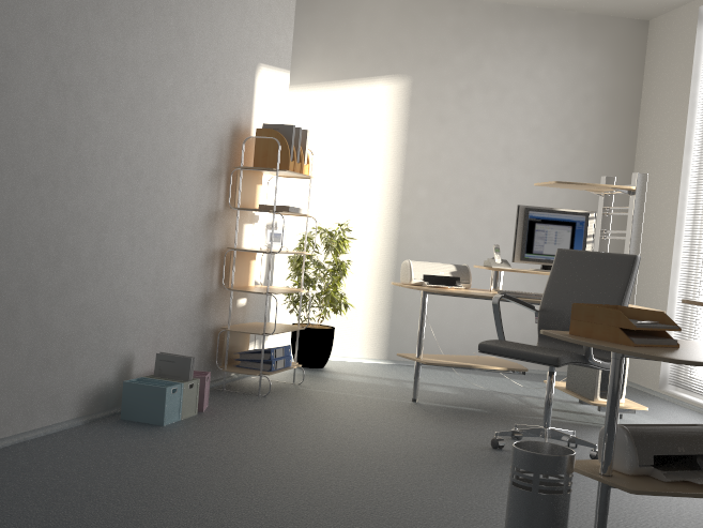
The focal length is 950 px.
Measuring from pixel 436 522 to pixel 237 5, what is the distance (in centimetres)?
359

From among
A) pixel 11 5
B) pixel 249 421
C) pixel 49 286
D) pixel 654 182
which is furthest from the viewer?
pixel 654 182

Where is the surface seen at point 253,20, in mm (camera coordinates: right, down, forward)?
(-629, -1547, 6063)

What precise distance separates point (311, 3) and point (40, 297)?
4.15 metres

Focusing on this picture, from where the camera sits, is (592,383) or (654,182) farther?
(654,182)

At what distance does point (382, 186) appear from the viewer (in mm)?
7690

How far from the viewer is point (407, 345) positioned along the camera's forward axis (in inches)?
306

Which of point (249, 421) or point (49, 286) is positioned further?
point (249, 421)

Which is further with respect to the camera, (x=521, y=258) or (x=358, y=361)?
(x=358, y=361)

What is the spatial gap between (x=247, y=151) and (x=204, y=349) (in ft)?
4.35

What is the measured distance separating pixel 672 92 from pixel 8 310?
5.50 meters

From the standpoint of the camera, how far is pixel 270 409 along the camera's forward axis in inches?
211

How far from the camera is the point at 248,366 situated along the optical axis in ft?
19.4

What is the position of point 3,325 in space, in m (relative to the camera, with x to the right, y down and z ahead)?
(-1.47, 0.26, 3.96)

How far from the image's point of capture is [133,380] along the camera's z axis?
15.7ft

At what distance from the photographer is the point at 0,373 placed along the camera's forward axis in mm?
3963

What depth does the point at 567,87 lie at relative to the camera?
790cm

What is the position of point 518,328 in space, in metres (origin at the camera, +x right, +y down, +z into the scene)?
(1.38, 0.53, 7.92)

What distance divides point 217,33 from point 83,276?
6.13ft

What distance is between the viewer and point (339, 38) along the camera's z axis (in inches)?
298

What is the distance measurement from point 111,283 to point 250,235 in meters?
1.71

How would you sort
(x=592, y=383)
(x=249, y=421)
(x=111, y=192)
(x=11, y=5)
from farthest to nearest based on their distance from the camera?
(x=592, y=383), (x=249, y=421), (x=111, y=192), (x=11, y=5)

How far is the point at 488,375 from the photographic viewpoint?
24.9 feet
